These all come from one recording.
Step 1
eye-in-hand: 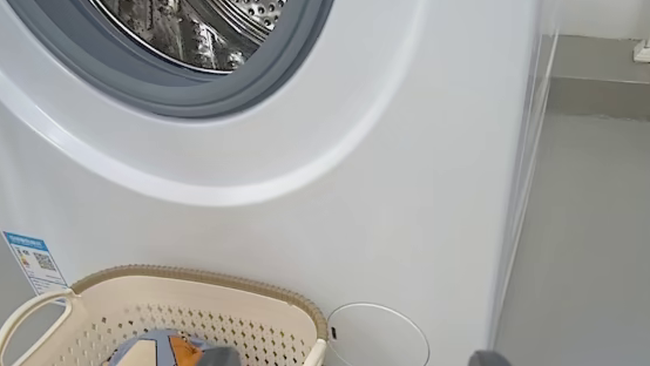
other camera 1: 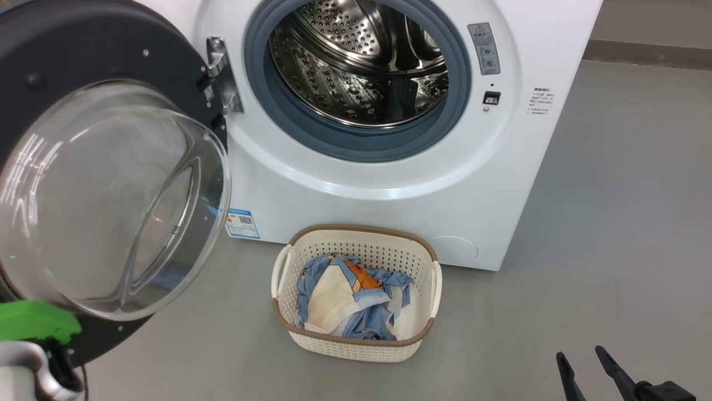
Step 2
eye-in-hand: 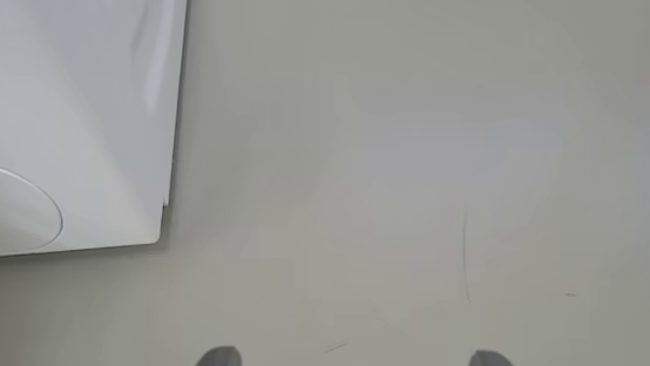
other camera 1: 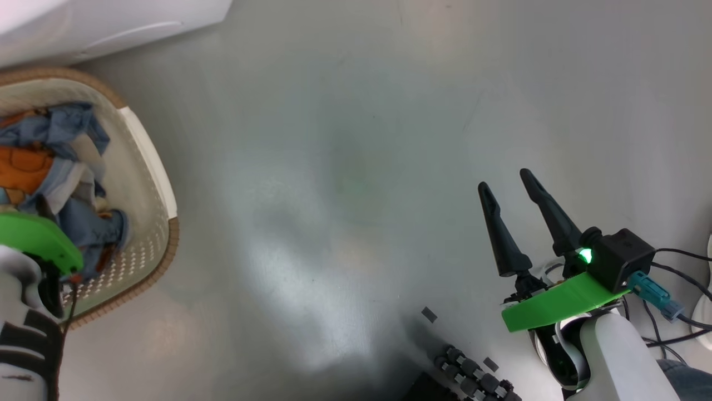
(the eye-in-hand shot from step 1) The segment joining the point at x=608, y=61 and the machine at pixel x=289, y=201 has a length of 85 centimeters.
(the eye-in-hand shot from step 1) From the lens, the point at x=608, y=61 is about 110 centimeters away.
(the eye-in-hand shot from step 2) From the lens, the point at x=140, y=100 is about 41 centimeters away.
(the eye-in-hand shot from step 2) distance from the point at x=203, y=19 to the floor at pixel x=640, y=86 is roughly 42 centimeters
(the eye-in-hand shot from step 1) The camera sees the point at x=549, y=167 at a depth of 93 centimeters.
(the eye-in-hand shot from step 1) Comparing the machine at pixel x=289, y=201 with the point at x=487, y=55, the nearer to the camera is the point at x=487, y=55.
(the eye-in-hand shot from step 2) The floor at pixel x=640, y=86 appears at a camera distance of 53 centimeters.
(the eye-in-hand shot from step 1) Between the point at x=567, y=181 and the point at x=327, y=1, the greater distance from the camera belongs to the point at x=567, y=181.
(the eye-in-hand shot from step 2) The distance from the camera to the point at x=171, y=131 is 48 centimeters.
